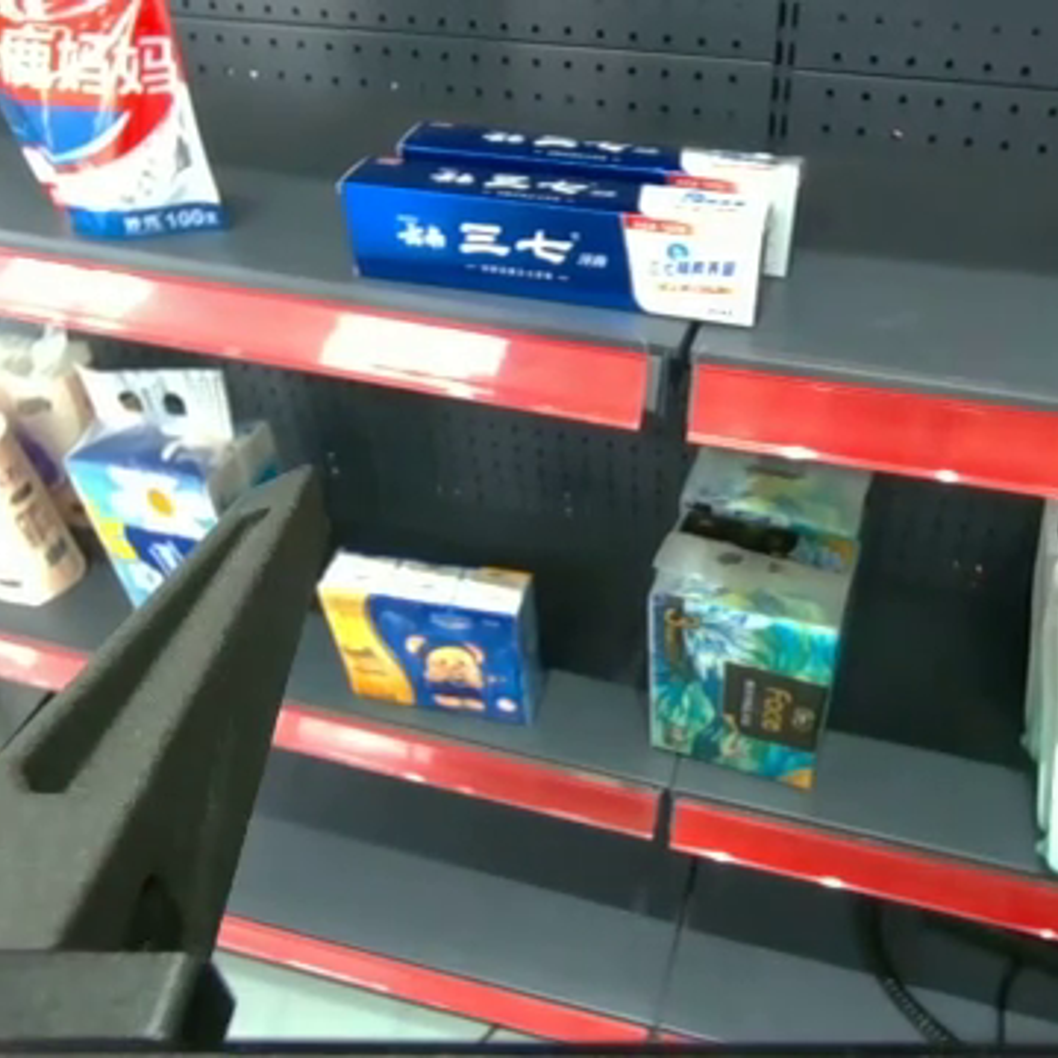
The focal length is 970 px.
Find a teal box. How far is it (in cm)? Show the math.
Pixel: (742, 606)
Edge pixels: (650, 639), (833, 681)
Size in the image = √((833 − 650)² + (681 − 639)²) = 188 px
Physical size ≈ 13.1 cm
Depth = focal length × physical size ÷ size in the image = 970 × 13.1 ÷ 188 = 67.6 cm
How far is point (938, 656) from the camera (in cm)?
87.8
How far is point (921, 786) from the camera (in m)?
0.770
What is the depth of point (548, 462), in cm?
95.8
